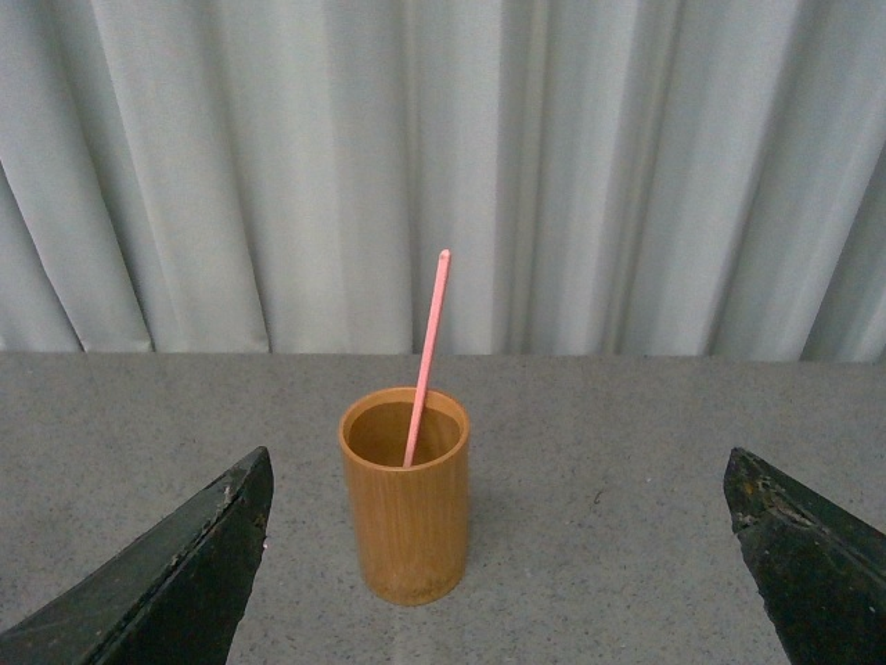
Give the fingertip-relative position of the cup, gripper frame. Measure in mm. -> left: 28 millimetres, down: 185 millimetres, forward: 158 millimetres
